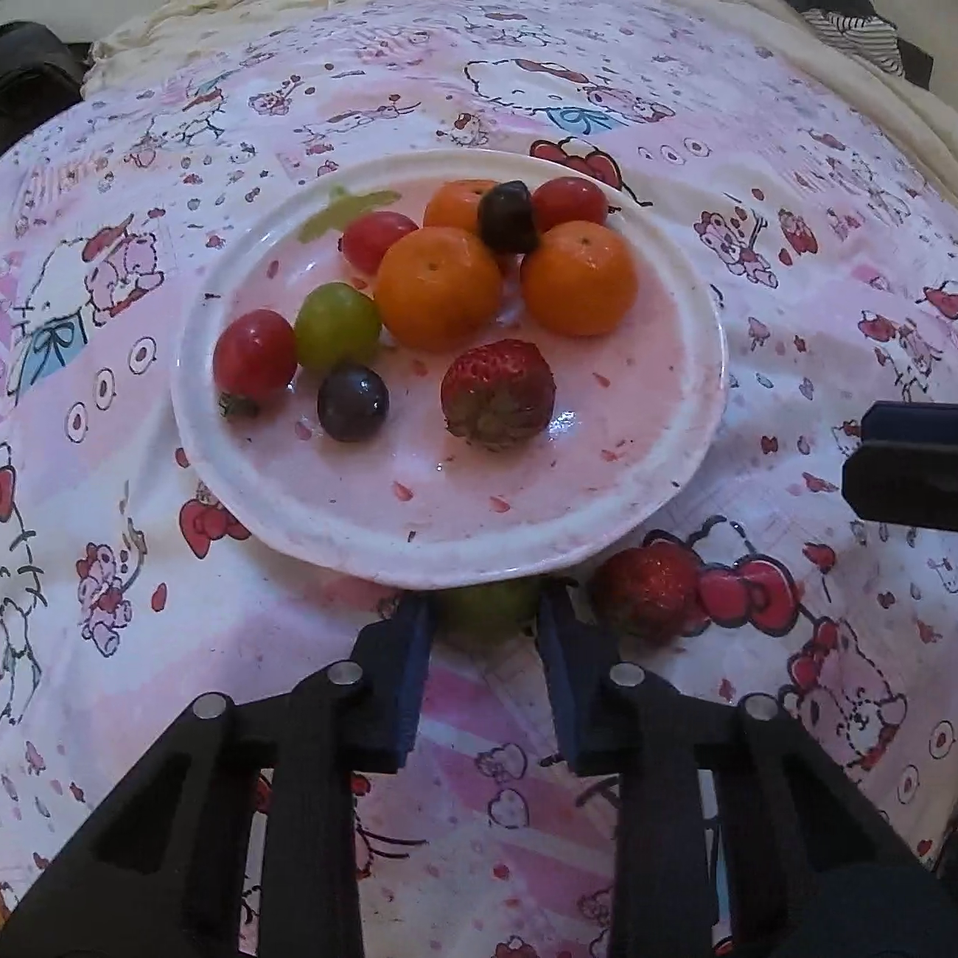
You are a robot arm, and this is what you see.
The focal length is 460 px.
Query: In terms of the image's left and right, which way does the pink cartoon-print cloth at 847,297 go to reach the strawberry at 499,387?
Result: left
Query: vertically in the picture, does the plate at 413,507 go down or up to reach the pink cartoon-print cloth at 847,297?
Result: up
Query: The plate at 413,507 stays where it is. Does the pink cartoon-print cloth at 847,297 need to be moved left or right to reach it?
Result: left
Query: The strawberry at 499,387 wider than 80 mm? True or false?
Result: False.
